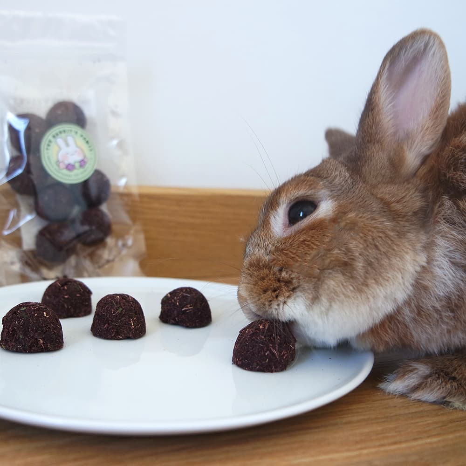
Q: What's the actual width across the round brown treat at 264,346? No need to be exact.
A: Around 3 cm, I'd say.
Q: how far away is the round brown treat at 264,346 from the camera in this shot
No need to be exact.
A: Somewhere near 38 cm.
